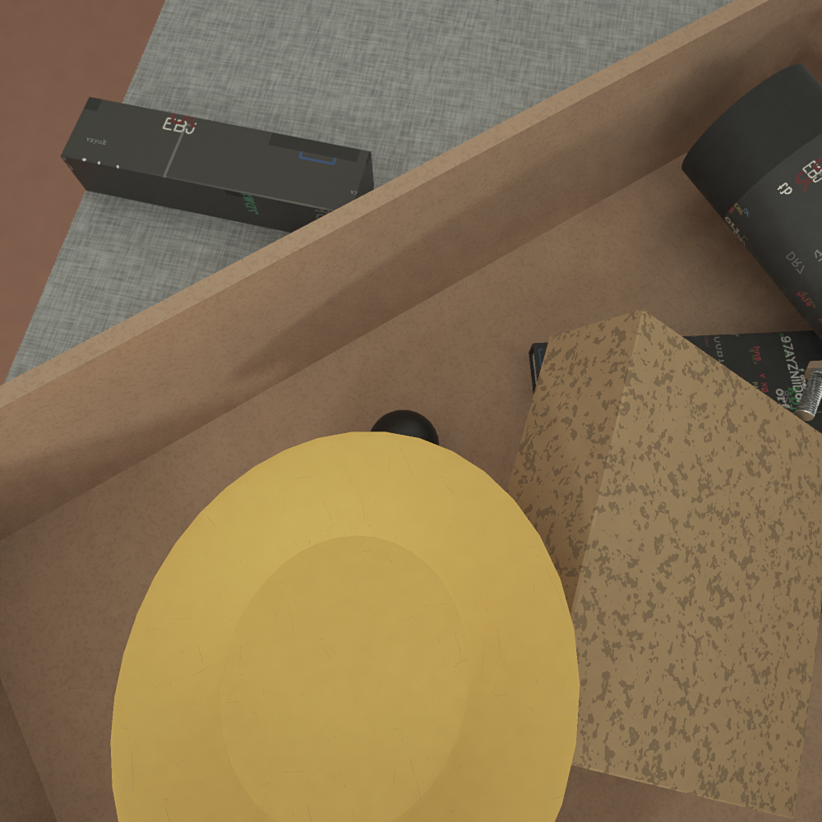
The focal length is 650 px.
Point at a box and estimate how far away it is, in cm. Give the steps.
Location: (678, 559)
Edge pixels: (633, 780), (690, 343)
Apparent size = √((690 − 633)² + (780 − 343)²) = 441 px
Physical size ≈ 16.6 cm
Depth = focal length × physical size ÷ apparent size = 650 × 16.6 ÷ 441 = 24.5 cm
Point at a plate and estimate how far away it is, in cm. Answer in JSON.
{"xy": [350, 650], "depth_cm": 24.5}
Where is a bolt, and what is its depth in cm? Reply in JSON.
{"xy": [810, 392], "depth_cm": 30.1}
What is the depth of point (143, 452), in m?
0.370
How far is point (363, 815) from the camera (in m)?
0.218
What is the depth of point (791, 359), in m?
0.380
